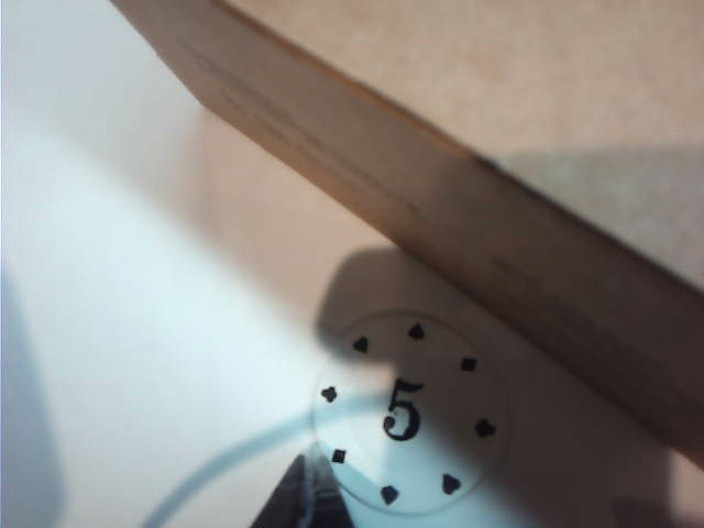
I'd like the distance from the camera to pixel (x=47, y=102). Answer in a sentence.
Answer: In this image, the depth of pixel (x=47, y=102) is roughly 15.1 centimetres.
Camera-to-pixel (x=222, y=113) range? Answer in a sentence.
Answer: The camera's distance to pixel (x=222, y=113) comes out to 12.5 centimetres.
Give me the range from the camera to pixel (x=197, y=124). Answer in a sentence.
Answer: From the viewpoint of this photo, pixel (x=197, y=124) is 13.5 centimetres away.
Give an estimate of the distance between pixel (x=613, y=183) and pixel (x=222, y=113). Answer in a sentence.
Answer: From pixel (x=613, y=183) to pixel (x=222, y=113) it is 10.5 centimetres.
What depth would a depth sensor at the camera report for pixel (x=205, y=52)? Answer in a sentence.
Answer: Along the camera's viewing axis, pixel (x=205, y=52) is 8.1 centimetres out.
Looking at this photo, is pixel (x=435, y=211) farther from the camera than pixel (x=613, y=183)? True or false?
Answer: true
I need to know if pixel (x=437, y=240) is closer than 6 centimetres to the camera. True or false?
Answer: false
